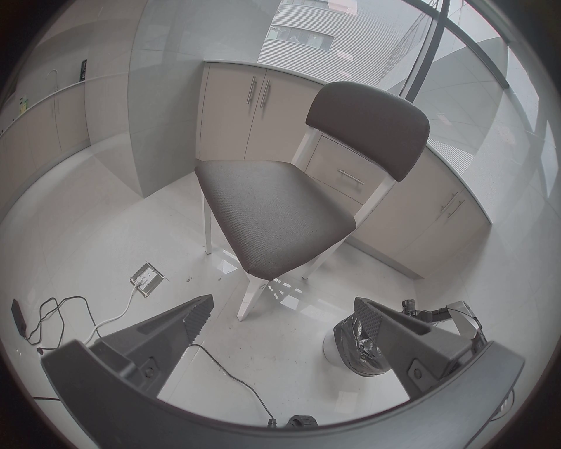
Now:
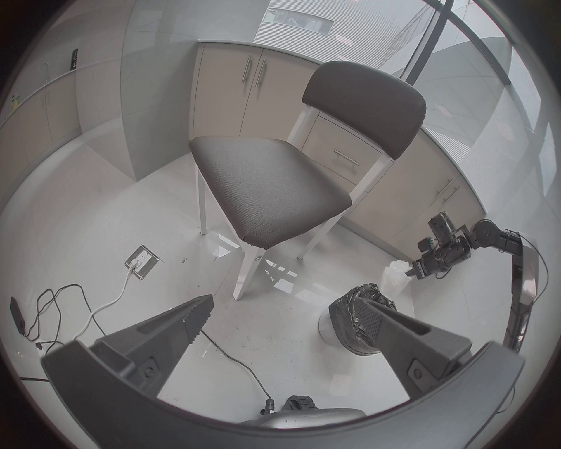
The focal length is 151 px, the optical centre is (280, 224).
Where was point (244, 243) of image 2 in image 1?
[248, 274]
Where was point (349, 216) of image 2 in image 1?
[354, 234]
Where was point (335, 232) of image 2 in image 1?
[340, 250]
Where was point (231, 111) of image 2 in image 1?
[237, 131]
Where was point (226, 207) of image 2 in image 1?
[230, 238]
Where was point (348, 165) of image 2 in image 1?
[352, 183]
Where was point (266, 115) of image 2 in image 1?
[270, 135]
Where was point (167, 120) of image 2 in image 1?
[174, 138]
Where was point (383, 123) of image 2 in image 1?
[387, 145]
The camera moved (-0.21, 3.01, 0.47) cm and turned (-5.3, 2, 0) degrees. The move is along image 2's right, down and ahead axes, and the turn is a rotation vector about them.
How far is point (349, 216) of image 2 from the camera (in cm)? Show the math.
Match in image 1: (354, 234)
Lens distortion: small
With the camera's turn undone = (354, 234) rotated by (5.3, -2, 0) degrees = (347, 220)
Disparity in y = 220 - 216 = 4 px, too small to triangulate
Depth ≈ 94.6 cm
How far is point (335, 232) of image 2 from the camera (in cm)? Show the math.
Match in image 1: (340, 250)
Lens distortion: small
With the camera's turn undone = (340, 250) rotated by (5.3, -2, 0) degrees = (333, 236)
Disparity in y = 236 - 232 = 4 px, too small to triangulate
Depth ≈ 100.4 cm
